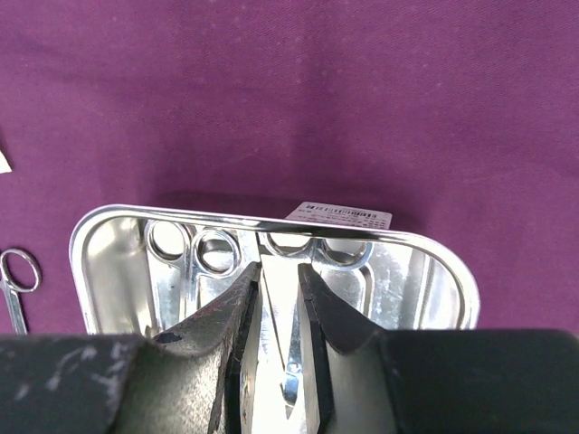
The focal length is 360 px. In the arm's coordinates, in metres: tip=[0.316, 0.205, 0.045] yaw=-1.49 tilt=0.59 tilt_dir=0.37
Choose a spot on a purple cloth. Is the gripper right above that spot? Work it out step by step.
Purple cloth: at (429, 112)
Going straight down, the gripper lands at: (291, 245)
Offset right in the picture ≈ 0.056 m
Offset up in the picture ≈ 0.063 m
Picture right, in the arm's axes = (cos(yaw), sin(yaw)) = (cos(-1.49), sin(-1.49)) = (0.081, -0.997)
Picture up, in the arm's axes = (-sin(yaw), cos(yaw)) = (0.997, 0.081)
Move = offset right * picture right + offset up * picture up = 0.056 * (0.081, -0.997) + 0.063 * (0.997, 0.081) = (0.067, -0.051) m
Goal = tip + move = (0.316, 0.205) + (0.067, -0.051) = (0.383, 0.154) m
Distance to move = sqrt(0.067^2 + (-0.051)^2) = 0.084 m
Lined up (within 0.02 m)? 0.084 >= 0.02, so no
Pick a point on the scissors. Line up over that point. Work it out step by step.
Scissors: at (11, 287)
Going straight down, the gripper lands at: (291, 245)
Offset right in the picture ≈ -0.177 m
Offset up in the picture ≈ -0.043 m
Picture right, in the arm's axes = (cos(yaw), sin(yaw)) = (cos(-1.49), sin(-1.49)) = (0.081, -0.997)
Picture up, in the arm's axes = (-sin(yaw), cos(yaw)) = (0.997, 0.081)
Move = offset right * picture right + offset up * picture up = -0.177 * (0.081, -0.997) + (-0.043) * (0.997, 0.081) = (-0.057, 0.173) m
Goal = tip + move = (0.316, 0.205) + (-0.057, 0.173) = (0.259, 0.378) m
Distance to move = sqrt((-0.057)^2 + 0.173^2) = 0.182 m
Lined up to begin with (within 0.02 m)? 0.182 >= 0.02, so no
